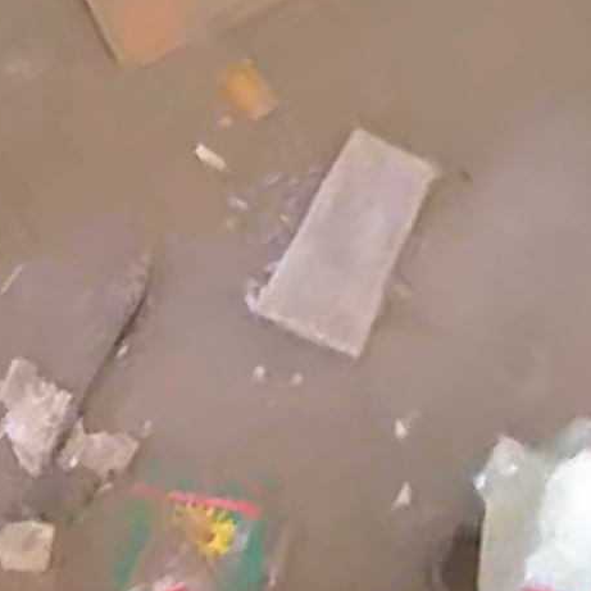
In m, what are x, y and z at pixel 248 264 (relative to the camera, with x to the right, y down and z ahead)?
(-0.066, -0.043, 1.401)

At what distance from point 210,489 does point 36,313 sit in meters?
0.341

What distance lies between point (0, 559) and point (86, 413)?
209 millimetres

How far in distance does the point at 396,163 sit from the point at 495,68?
313mm

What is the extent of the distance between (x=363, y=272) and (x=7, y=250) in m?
0.504

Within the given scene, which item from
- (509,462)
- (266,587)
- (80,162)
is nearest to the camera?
(509,462)

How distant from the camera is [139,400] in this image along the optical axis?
1.358m

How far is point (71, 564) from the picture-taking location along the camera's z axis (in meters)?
1.304

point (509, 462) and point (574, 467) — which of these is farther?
point (509, 462)

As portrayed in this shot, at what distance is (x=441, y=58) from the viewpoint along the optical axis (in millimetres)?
1602

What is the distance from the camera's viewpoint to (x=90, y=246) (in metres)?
1.428

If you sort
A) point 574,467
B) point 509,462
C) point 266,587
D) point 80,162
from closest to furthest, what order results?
point 574,467 → point 509,462 → point 266,587 → point 80,162

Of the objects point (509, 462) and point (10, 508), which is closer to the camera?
point (509, 462)

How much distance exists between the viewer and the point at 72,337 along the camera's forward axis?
4.524 feet

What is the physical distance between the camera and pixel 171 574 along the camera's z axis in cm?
129.8

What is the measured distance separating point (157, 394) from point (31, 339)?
7.59 inches

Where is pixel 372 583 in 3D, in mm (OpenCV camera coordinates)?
(92, 351, 1285)

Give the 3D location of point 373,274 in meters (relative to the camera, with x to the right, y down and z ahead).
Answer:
(0.105, -0.029, 1.388)

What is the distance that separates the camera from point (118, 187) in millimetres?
1455

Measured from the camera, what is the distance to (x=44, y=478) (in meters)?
1.323

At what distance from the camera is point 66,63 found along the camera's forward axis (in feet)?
4.959

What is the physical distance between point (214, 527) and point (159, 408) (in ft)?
0.557

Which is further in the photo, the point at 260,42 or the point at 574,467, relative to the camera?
the point at 260,42
